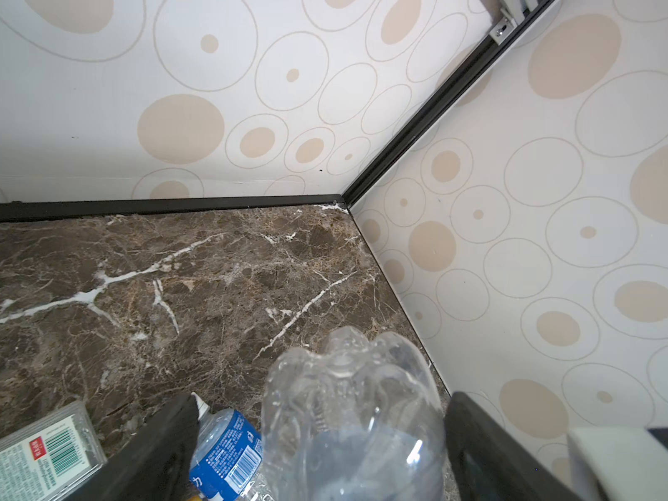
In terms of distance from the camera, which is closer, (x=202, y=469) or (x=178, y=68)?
(x=202, y=469)

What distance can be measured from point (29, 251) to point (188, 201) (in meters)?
0.193

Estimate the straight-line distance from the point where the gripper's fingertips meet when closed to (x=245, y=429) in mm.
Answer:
222

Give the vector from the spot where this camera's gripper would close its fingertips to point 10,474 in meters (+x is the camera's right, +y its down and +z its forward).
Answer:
(-0.204, 0.085, 0.073)

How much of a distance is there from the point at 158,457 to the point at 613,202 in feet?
1.967

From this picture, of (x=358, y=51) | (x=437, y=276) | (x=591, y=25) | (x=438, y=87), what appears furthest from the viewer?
(x=437, y=276)

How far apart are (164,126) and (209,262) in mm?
171

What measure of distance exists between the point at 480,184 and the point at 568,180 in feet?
0.414

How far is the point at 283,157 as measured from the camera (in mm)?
492

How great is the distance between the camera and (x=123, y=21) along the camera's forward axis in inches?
9.17

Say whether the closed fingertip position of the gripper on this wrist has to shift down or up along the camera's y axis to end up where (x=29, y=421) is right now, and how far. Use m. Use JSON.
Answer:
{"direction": "down", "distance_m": 0.084}

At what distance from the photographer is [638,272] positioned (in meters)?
0.432

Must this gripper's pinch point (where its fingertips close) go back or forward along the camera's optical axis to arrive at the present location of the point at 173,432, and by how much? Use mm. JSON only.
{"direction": "back", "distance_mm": 18}

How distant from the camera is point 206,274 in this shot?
37.9cm

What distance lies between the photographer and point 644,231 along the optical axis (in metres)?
0.423

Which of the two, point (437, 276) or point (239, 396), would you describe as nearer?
point (239, 396)

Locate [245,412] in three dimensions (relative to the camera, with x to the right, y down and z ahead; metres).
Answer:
(-0.106, 0.180, 0.327)

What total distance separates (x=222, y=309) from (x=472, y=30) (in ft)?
1.826

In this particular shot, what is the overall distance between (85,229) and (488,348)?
0.690 metres

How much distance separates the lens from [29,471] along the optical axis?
0.174m

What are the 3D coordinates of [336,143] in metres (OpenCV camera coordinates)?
(0.002, -0.192, 0.539)

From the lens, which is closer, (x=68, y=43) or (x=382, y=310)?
(x=68, y=43)

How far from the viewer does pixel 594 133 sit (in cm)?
44.1

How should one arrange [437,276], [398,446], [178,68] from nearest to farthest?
[398,446] → [178,68] → [437,276]

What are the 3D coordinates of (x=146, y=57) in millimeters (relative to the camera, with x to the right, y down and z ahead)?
(-185, -178, 265)

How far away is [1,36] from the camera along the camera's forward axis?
0.202 meters

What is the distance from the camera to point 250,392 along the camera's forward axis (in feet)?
1.118
